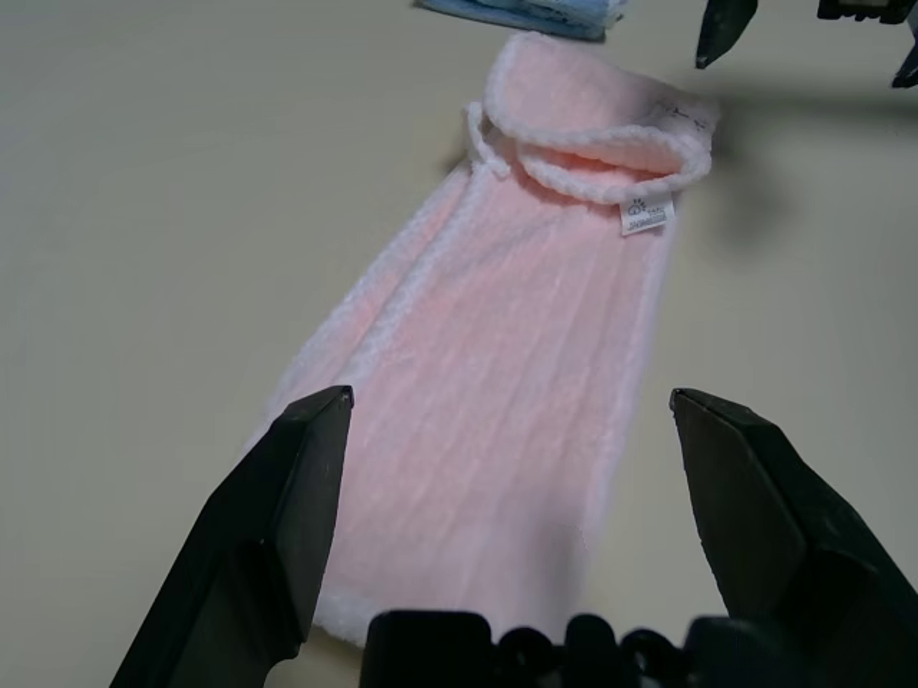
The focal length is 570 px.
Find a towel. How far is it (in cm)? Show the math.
Location: (502, 359)
Edges: (339, 304), (635, 395)
Size in the image = sqrt((635 - 339)**2 + (395 - 304)**2) = 310 px
True size ~ 13.1 cm
Distance = focal length * true size / size in the image = 570 * 13.1 / 310 = 24.1 cm
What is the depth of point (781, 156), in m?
0.351
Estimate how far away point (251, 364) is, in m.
0.230
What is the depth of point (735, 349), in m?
0.244
